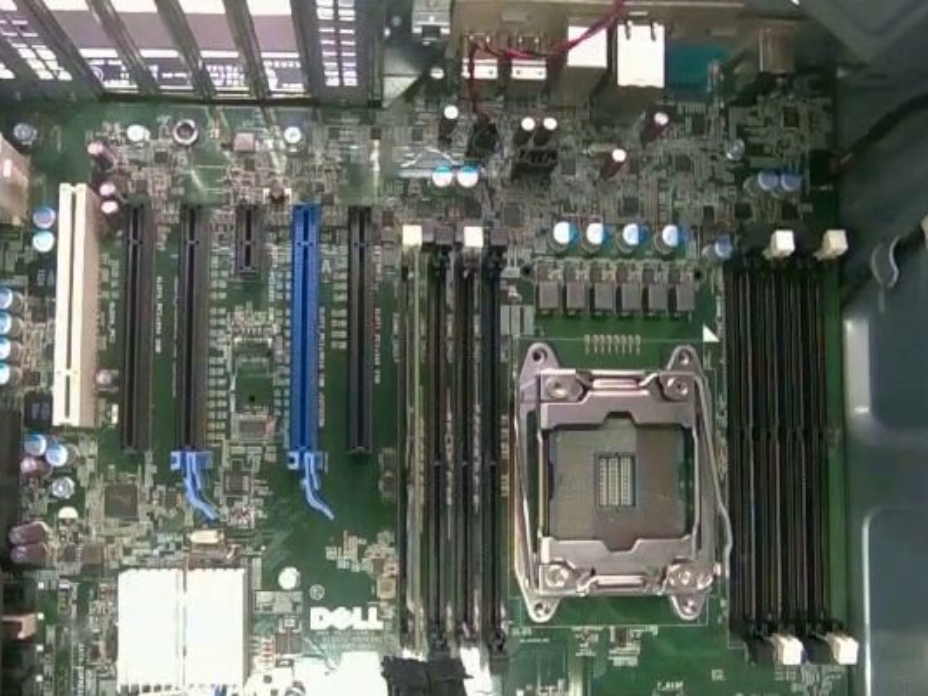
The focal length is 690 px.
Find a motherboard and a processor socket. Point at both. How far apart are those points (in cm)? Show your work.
Motherboard: pixel (253, 227), depth ≈ 25.0 cm
Processor socket: pixel (613, 480), depth ≈ 25.5 cm
Gap in the image plane ≈ 16.2 cm
Depth gap = 25.5 − 25.0 = 0.5 cm
Total distance = √(gap in the image plane² + depth gap²) = √(16.2² + 0.5²) = 16.2 cm
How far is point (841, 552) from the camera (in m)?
0.259
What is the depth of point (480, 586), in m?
0.252
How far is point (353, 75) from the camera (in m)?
0.241
